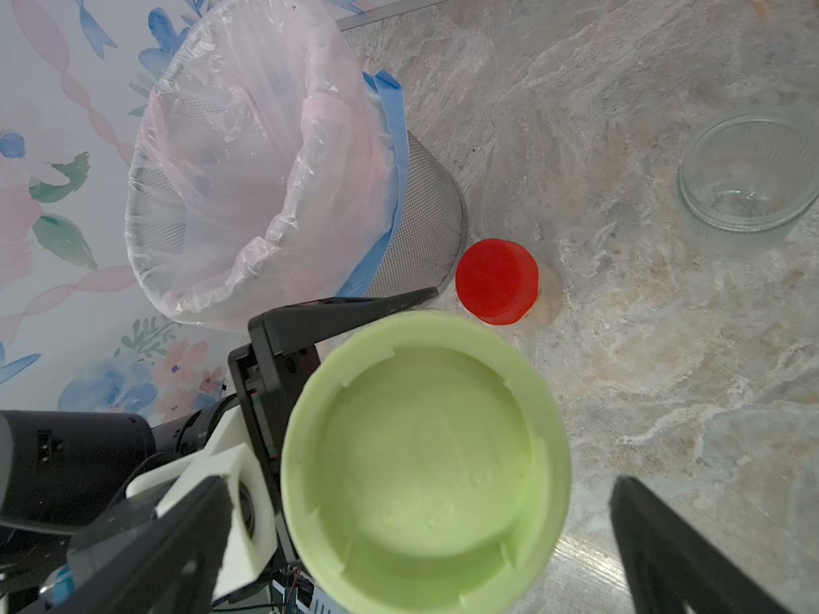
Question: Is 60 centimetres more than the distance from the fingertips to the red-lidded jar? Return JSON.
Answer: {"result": true}

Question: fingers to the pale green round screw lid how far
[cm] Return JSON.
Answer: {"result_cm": 1.5}

